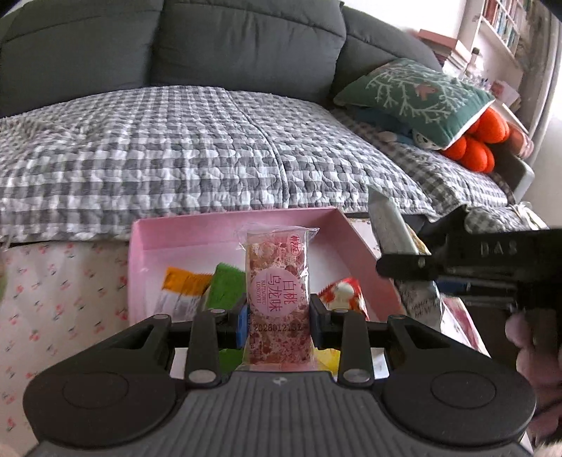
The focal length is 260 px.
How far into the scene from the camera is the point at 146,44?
507 millimetres

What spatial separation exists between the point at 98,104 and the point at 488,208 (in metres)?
0.964

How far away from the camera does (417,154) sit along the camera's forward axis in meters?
0.562

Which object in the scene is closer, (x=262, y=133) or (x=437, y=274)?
(x=437, y=274)

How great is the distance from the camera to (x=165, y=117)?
39.1cm

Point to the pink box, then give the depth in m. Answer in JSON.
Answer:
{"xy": [140, 242], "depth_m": 0.250}

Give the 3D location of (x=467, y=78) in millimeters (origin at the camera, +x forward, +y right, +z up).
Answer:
(1041, 1144, 968)

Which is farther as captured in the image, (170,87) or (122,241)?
(170,87)

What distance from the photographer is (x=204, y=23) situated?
0.512m

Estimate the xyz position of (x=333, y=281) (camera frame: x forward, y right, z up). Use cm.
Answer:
(29.9, 6.4, -4.9)

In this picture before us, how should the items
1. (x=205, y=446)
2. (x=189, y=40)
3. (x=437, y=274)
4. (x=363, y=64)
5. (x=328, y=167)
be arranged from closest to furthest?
(x=205, y=446) → (x=437, y=274) → (x=328, y=167) → (x=189, y=40) → (x=363, y=64)

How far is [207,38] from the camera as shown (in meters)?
0.528

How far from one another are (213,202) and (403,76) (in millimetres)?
681

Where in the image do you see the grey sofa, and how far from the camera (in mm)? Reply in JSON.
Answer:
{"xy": [245, 46], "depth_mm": 564}

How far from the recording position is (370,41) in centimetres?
70.2

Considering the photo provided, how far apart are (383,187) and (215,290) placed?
0.332 m

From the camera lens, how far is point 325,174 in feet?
1.223

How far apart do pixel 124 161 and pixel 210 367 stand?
0.299 m

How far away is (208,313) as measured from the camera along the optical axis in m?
0.096
